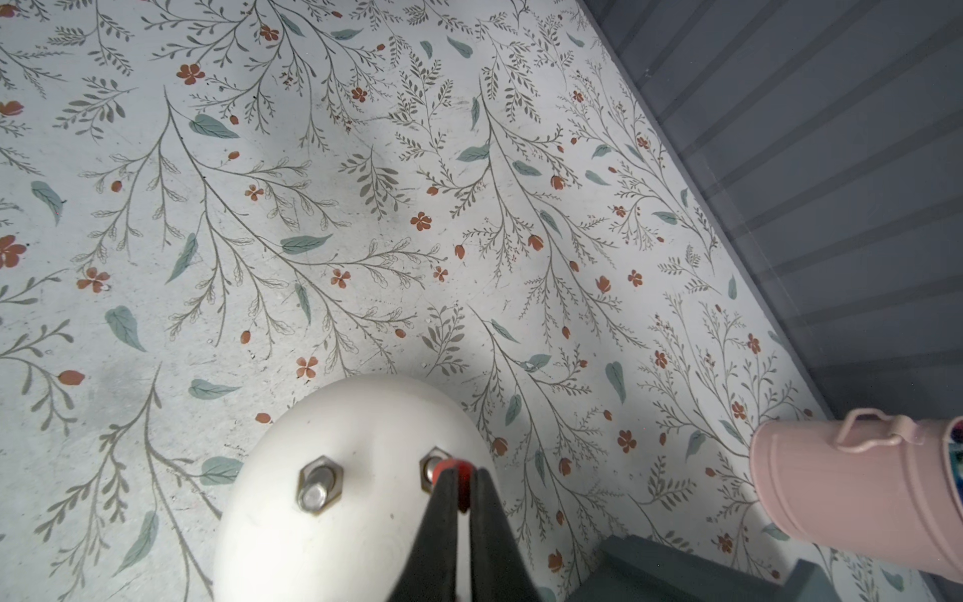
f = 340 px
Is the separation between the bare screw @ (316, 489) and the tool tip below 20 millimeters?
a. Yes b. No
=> b
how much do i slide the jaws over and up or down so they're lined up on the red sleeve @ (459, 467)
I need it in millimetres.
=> Left: 3 millimeters and up: 6 millimeters
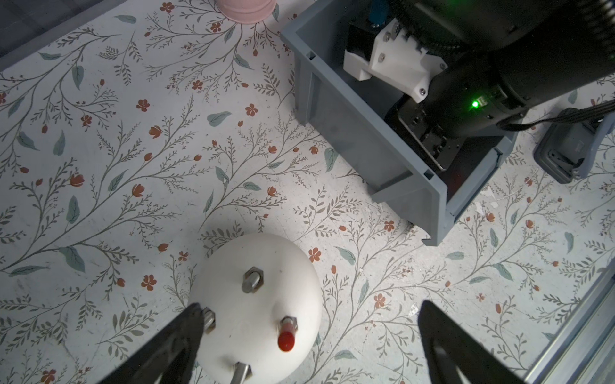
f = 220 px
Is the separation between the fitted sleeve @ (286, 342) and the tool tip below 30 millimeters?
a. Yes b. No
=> b
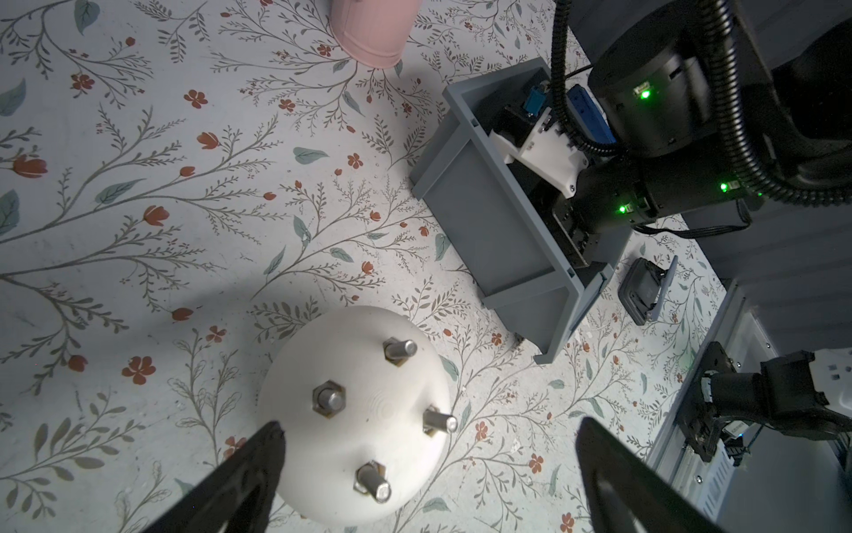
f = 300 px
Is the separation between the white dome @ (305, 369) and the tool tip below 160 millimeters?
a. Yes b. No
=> a
